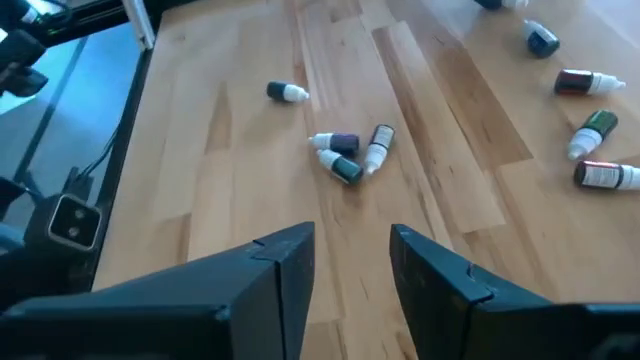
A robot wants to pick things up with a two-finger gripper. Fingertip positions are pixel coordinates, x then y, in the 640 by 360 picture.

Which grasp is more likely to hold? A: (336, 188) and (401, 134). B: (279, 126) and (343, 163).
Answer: A

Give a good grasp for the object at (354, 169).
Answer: [[350, 196], [351, 132]]

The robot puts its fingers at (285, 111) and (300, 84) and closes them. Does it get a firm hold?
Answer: Yes

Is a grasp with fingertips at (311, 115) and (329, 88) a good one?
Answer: No

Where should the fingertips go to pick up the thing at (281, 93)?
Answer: [[262, 91], [314, 96]]

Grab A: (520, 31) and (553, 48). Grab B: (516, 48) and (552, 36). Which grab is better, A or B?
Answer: B

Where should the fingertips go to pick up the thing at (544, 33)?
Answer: [[512, 52], [561, 35]]

